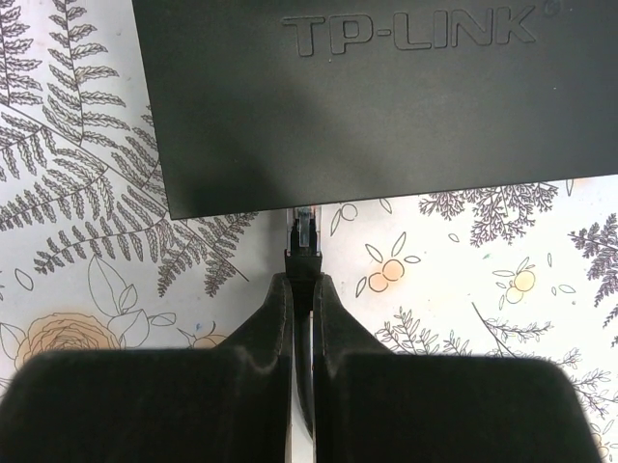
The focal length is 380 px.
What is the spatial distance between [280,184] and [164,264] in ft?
0.201

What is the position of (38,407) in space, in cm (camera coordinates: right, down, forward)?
(-2.3, 1.5, 3.2)

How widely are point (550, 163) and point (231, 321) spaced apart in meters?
0.130

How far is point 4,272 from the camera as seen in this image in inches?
5.50

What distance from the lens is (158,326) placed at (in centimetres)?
15.2

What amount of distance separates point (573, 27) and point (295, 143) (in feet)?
0.300

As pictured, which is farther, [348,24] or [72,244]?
[72,244]

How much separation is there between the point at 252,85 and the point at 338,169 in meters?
0.035

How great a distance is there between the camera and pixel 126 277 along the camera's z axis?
145 millimetres

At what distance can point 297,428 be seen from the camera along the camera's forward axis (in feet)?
0.563

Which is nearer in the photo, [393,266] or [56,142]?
[56,142]

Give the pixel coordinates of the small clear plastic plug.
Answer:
[306,231]

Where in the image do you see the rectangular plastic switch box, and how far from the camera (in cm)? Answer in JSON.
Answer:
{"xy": [368, 96], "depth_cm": 11.3}

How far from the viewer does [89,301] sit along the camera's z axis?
146mm

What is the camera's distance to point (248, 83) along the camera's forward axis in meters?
0.108

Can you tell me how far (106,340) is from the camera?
0.151 metres

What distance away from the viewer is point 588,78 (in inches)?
4.66

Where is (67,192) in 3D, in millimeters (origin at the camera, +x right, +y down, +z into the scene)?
(-87, -16, 135)

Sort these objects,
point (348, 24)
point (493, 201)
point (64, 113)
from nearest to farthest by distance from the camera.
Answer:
point (348, 24)
point (64, 113)
point (493, 201)
